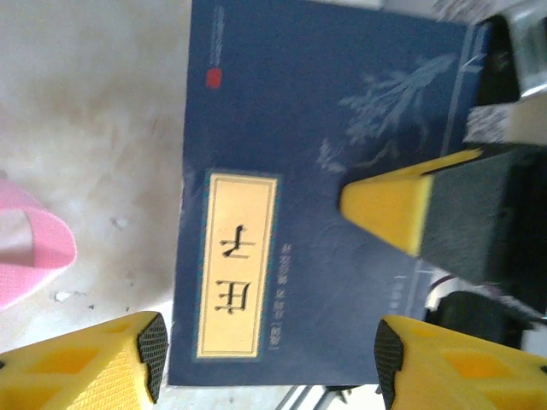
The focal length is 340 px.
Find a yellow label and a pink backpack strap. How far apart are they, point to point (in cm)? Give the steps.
Yellow label: pixel (236, 263), depth: about 15.8 cm
Pink backpack strap: pixel (38, 248), depth: about 17.3 cm
Gap in the image plane: about 10.5 cm
Depth gap = 17.3 - 15.8 = 1.5 cm
Straight-line distance = sqrt(gap in the image plane^2 + depth gap^2) = sqrt(10.5^2 + 1.5^2) = 10.6 cm
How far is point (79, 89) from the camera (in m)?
0.194
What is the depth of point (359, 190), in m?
0.158
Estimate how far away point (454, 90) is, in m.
0.154
